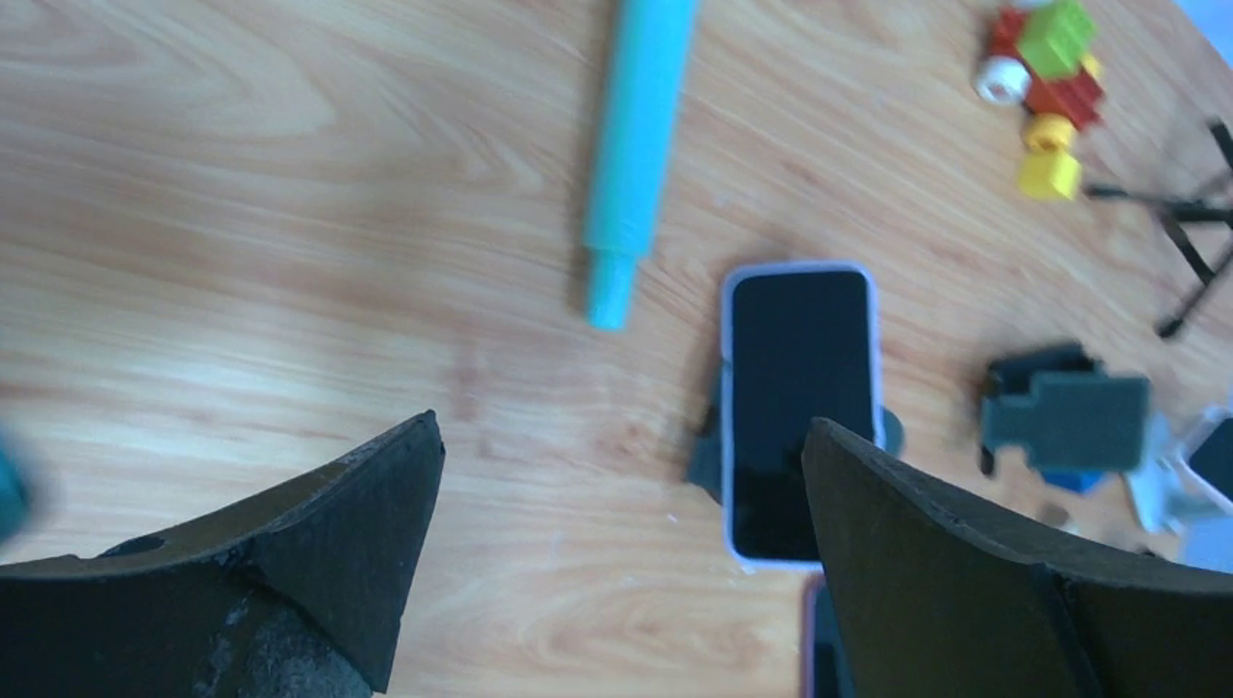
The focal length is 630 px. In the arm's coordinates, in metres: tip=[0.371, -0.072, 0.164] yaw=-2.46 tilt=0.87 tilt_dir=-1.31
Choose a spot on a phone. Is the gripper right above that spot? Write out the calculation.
Phone: at (798, 330)
Going straight down, the gripper lands at: (476, 355)
Error right in the image ≈ 0.152 m
Error up in the image ≈ 0.012 m
Image right, in the arm's axes = (cos(yaw), sin(yaw)) = (cos(-2.46), sin(-2.46)) = (-0.777, -0.630)
Image up, in the arm's axes = (-sin(yaw), cos(yaw)) = (0.630, -0.777)
Move = error right * image right + error up * image up = 0.152 * (-0.777, -0.630) + 0.012 * (0.630, -0.777) = (-0.111, -0.105) m
Target = tip + move = (0.371, -0.072) + (-0.111, -0.105) = (0.260, -0.177) m
Length of the move = sqrt((-0.111)^2 + (-0.105)^2) = 0.153 m
Lined up (within 0.02 m)? 0.153 >= 0.02, so no
